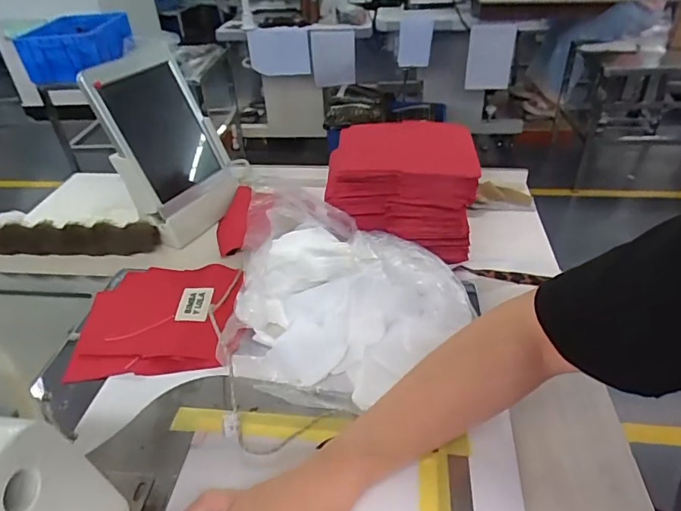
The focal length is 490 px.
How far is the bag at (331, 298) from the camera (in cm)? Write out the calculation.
Endpoints: (251, 207), (475, 316)
True size ≈ 25.3 cm
Size in pixels = √((475 − 251)² + (316 − 207)²) = 249 px
Depth = focal length × true size / size in pixels = 490 × 25.3 / 249 = 49.8 cm
